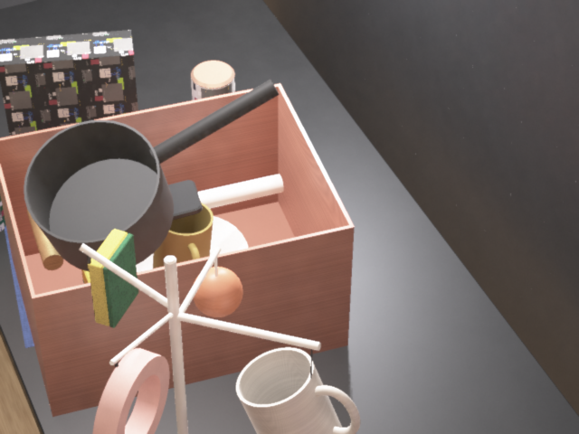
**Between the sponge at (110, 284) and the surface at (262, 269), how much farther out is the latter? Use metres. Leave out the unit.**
0.26

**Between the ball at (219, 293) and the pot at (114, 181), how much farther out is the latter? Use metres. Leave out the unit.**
0.27

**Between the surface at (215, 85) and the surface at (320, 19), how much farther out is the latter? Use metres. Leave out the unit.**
0.34

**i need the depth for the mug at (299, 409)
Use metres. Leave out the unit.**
1.44

